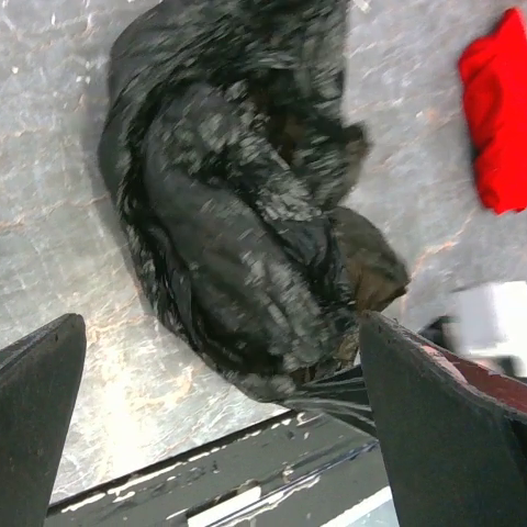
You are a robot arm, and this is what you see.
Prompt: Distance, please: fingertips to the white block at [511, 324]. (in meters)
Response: 0.162 m

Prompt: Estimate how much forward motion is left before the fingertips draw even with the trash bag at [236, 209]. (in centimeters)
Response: 13.5 cm

